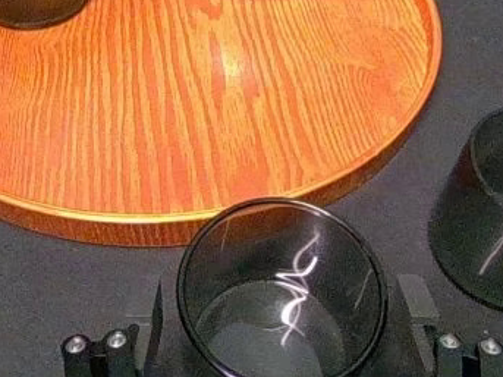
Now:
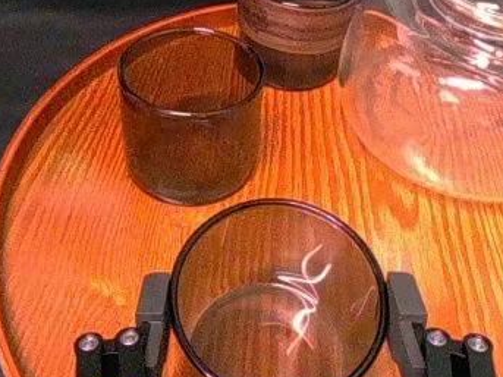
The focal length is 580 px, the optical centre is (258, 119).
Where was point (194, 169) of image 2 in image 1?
out of view
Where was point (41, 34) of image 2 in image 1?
out of view
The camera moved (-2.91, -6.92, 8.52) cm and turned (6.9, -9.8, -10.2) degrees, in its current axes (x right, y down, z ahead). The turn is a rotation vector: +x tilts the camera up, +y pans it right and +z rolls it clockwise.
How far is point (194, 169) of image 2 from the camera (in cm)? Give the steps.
In image 1: out of view, so can't triangulate
Estimated depth ~ 26.3 cm
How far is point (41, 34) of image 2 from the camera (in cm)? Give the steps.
In image 1: out of view, so can't triangulate
Estimated depth ~ 38.2 cm
